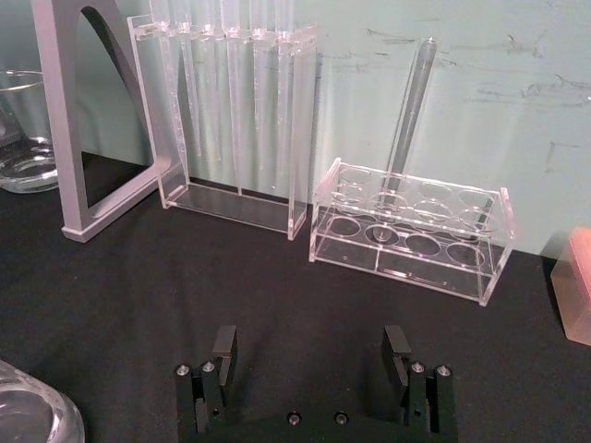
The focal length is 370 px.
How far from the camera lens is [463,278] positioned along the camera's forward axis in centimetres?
32.0

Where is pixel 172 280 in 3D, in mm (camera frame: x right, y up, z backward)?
(-104, -50, -312)

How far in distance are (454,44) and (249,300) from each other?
264mm

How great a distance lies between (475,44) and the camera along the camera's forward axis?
0.929ft

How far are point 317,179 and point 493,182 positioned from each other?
17.4 centimetres

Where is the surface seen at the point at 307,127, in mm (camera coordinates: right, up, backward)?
(13, 92, -358)

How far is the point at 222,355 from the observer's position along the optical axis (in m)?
0.15

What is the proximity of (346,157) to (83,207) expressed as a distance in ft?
0.86

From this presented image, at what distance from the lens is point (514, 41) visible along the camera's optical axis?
0.27m

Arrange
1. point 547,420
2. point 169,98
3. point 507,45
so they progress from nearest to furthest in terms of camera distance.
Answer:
1. point 547,420
2. point 507,45
3. point 169,98

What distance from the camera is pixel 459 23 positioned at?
11.01 inches

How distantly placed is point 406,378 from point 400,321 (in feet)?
0.51

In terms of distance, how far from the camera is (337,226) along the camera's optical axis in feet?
1.21

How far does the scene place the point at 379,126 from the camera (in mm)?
347

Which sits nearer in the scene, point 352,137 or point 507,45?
point 507,45

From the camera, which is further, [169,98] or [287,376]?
[169,98]

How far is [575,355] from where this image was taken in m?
0.27

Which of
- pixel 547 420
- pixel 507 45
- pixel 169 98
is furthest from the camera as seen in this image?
pixel 169 98

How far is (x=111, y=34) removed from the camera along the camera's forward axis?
331 mm

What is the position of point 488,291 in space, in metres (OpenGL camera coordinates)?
(0.158, -0.056, -0.292)

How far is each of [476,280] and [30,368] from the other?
34.9 centimetres

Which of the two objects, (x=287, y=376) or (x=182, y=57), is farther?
(x=182, y=57)

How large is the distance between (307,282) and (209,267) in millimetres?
89
